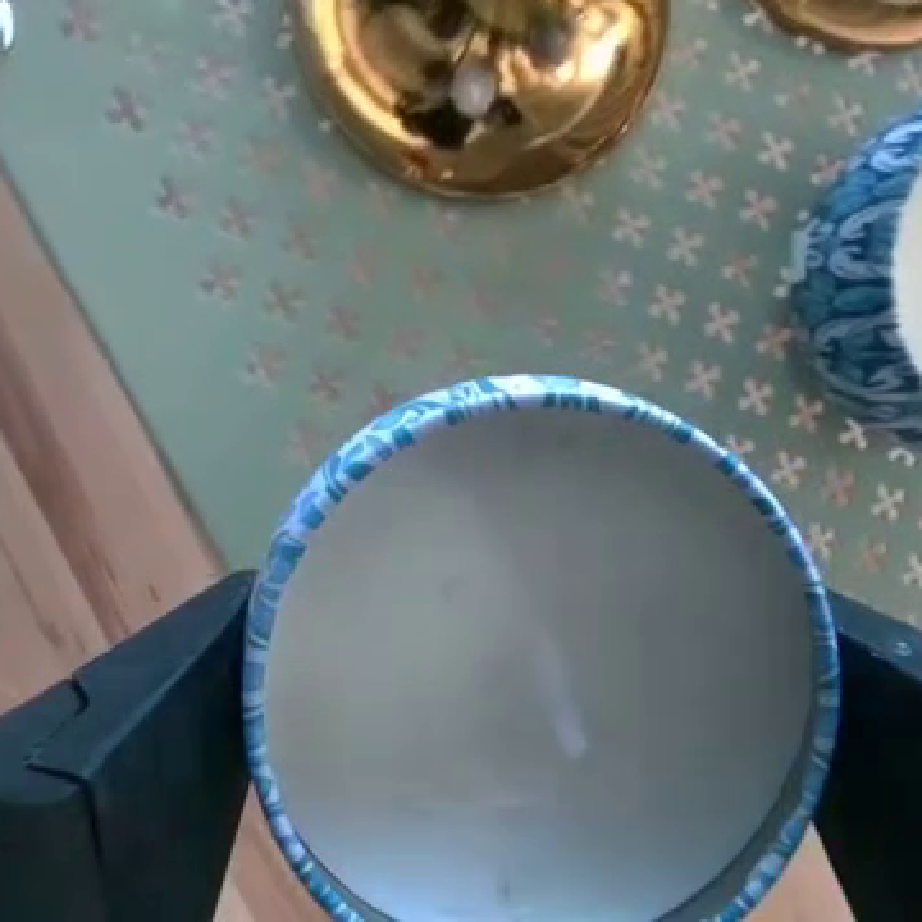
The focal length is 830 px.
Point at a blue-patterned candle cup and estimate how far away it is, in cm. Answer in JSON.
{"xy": [544, 690], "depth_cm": 8.4}
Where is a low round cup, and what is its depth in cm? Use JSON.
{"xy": [846, 311], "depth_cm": 13.3}
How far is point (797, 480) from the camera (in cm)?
16.2
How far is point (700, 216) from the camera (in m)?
0.16
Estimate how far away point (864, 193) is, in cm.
13.0
